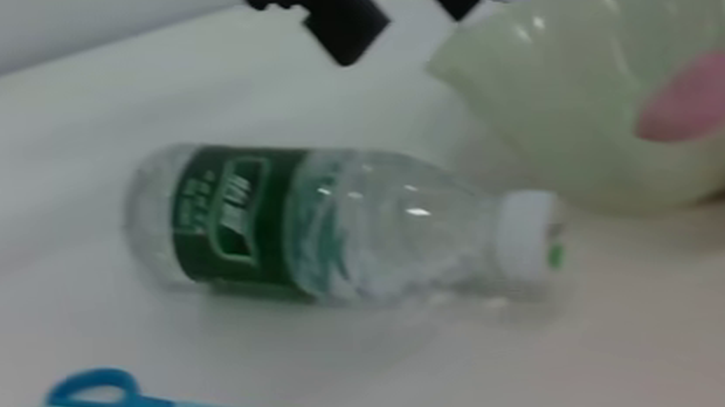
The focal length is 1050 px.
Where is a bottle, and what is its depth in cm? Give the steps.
Location: (345, 227)
Edge pixels: (124, 220), (554, 232)
Size in pixels = √((554 - 124)² + (232 - 220)²) = 430 px
Real size ≈ 17.9 cm
Depth = focal length × real size / size in pixels = 1050 × 17.9 / 430 = 43.7 cm
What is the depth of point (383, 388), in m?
0.370
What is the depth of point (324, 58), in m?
0.746
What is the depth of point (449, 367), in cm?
37.6
